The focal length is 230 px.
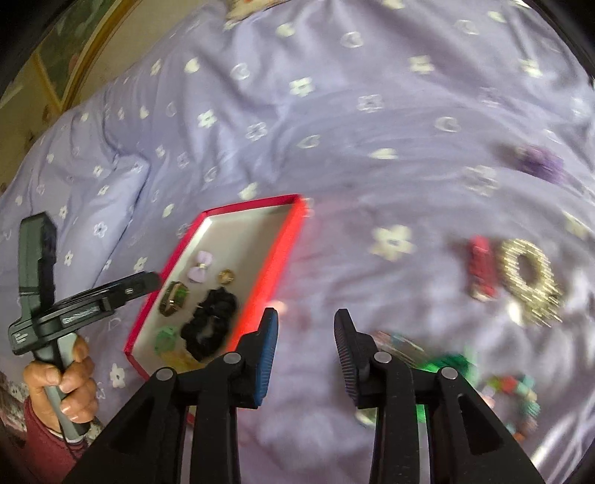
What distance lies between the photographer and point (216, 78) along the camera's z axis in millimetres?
373

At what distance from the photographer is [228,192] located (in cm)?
42.3

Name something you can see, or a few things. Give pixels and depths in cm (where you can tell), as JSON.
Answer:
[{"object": "purple bedspread", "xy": [335, 112], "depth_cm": 37.3}, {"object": "gold sparkly clip", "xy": [528, 279]}]

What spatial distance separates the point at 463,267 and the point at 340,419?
0.16m

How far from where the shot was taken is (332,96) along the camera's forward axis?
1.204ft

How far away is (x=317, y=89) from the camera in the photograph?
0.37 m

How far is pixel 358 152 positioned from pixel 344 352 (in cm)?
30.3

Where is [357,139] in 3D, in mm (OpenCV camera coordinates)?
(90, -188, 330)

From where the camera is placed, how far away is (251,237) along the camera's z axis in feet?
1.03

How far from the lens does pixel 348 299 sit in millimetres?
202

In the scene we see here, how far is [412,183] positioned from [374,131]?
14.7cm

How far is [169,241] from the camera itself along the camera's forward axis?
409 millimetres

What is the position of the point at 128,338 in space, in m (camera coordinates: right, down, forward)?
(-0.264, 0.126, 0.258)

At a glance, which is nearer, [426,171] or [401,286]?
[401,286]

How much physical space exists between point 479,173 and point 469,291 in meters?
0.16

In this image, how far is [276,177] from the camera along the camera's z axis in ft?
1.24

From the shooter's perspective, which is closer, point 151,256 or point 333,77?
point 333,77

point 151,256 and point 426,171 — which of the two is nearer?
point 426,171
